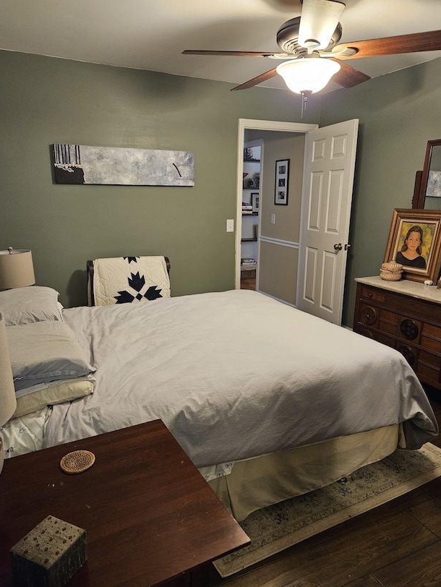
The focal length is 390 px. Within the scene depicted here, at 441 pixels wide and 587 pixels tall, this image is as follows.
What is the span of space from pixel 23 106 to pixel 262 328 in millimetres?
2517

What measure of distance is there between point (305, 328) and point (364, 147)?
2.34m

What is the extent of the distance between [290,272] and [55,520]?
14.0ft

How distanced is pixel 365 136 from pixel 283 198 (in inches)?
52.4

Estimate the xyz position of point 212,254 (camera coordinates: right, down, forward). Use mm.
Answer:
(-86, -405, 3962)

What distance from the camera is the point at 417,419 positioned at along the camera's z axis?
6.71ft

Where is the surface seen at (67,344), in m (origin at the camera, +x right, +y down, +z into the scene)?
(-0.67, 0.22, 1.69)

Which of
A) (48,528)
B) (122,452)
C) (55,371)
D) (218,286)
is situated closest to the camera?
(48,528)

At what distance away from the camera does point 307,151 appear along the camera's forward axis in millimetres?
4178

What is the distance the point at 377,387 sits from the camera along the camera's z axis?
1.90m

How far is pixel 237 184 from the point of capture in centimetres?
392

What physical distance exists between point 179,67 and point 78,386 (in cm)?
282

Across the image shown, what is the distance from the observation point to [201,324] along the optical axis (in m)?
2.41

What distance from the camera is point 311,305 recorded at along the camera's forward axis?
4350mm

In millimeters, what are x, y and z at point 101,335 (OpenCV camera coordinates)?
(-686, 244, 2219)

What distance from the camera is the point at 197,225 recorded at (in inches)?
151

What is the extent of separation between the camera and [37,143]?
3069 millimetres

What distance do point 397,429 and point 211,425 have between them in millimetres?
1135

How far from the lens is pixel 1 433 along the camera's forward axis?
4.47 feet

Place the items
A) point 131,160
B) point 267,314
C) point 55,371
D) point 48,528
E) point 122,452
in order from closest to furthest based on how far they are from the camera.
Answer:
point 48,528 → point 122,452 → point 55,371 → point 267,314 → point 131,160

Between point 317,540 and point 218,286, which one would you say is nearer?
point 317,540

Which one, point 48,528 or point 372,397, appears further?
point 372,397

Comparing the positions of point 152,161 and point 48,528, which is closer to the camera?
point 48,528
